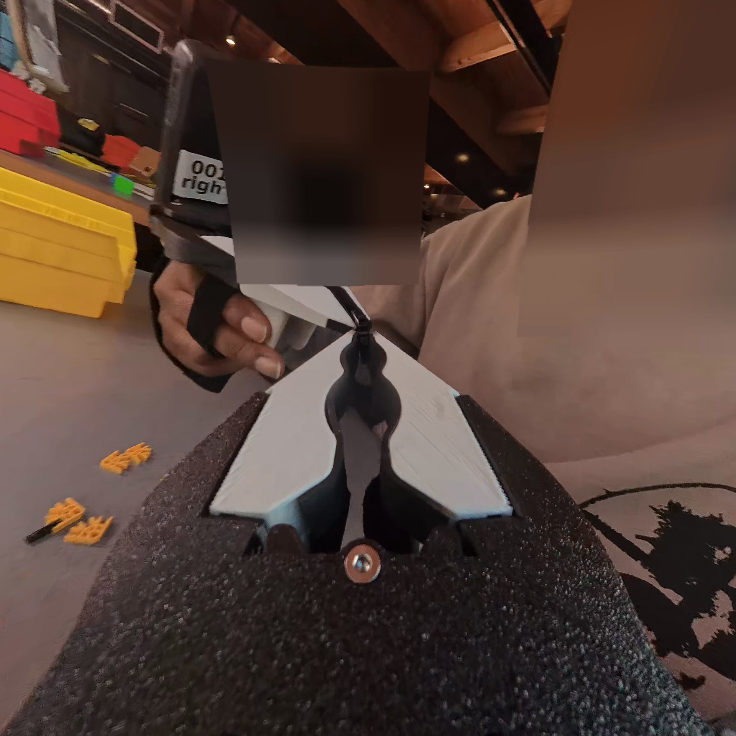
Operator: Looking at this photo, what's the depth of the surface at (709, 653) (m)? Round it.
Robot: 0.16
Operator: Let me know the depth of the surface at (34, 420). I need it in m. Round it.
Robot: 0.21
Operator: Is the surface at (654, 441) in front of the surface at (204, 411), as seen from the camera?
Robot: Yes
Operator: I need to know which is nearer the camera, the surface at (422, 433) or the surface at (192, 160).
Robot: surface at (422, 433)
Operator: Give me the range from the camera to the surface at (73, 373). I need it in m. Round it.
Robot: 0.27
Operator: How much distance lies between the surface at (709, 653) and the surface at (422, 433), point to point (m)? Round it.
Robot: 0.21
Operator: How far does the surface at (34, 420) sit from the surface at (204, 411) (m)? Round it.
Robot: 0.11
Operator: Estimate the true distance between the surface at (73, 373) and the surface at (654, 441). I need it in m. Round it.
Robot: 0.44
